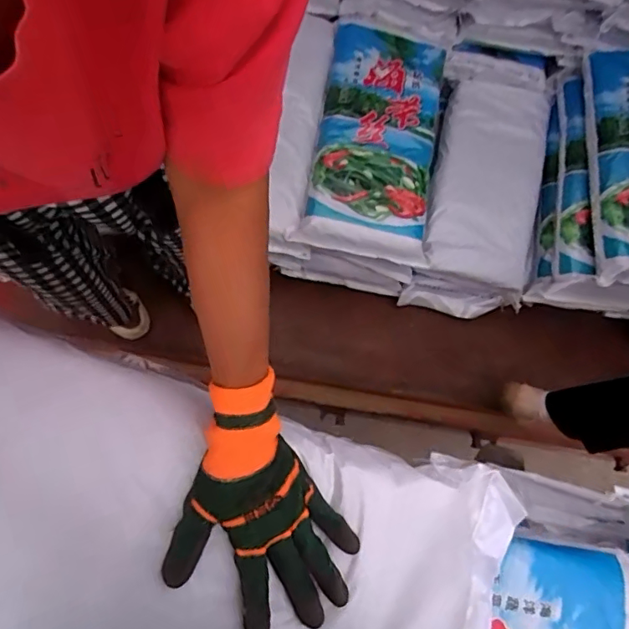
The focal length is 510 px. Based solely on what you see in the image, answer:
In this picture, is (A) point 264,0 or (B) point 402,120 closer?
(A) point 264,0

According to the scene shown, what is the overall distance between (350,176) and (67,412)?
0.780 meters

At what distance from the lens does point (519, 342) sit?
130.4 cm

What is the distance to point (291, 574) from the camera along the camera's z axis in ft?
1.358

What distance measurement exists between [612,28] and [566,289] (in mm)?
524

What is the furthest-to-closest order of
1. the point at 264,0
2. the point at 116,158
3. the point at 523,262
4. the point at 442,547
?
the point at 523,262
the point at 442,547
the point at 116,158
the point at 264,0

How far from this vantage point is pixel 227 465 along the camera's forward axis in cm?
40.3

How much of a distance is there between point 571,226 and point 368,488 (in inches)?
35.63

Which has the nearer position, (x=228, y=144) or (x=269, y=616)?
(x=228, y=144)

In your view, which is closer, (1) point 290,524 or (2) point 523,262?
(1) point 290,524

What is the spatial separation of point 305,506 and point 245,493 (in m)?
0.061

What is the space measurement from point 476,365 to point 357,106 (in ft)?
2.237

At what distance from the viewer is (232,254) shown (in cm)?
38.0

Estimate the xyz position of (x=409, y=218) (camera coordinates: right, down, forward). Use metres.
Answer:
(0.199, -0.200, 1.077)

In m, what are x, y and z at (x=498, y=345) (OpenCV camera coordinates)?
(0.464, 0.079, 1.302)

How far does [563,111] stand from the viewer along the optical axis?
1.190 meters

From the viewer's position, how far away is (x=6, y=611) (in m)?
0.369

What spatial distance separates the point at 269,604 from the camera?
0.416 metres

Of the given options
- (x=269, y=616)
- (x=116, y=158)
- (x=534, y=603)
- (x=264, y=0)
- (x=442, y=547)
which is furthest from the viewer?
(x=534, y=603)

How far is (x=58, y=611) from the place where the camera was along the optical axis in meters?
0.376

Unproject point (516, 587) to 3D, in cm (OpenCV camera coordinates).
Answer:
(20.7, 28.0, 52.8)

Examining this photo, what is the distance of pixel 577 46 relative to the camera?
1.110 m

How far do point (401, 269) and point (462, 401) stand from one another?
1.193 feet
